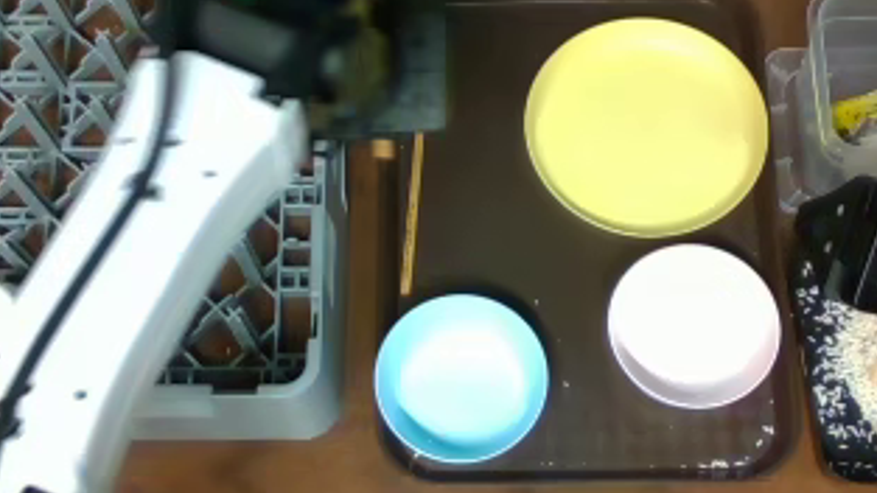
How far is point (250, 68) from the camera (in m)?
0.49
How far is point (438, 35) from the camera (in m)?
0.67
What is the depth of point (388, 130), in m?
0.68
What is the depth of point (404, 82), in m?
0.68
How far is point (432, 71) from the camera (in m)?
0.68
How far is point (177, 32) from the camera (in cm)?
49.4
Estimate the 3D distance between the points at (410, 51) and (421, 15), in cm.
2.0
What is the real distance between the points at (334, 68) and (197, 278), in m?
0.10
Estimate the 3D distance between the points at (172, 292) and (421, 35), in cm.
26.0
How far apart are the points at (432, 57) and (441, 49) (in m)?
0.006
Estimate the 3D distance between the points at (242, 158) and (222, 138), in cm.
1.0
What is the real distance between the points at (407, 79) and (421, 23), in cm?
3.0
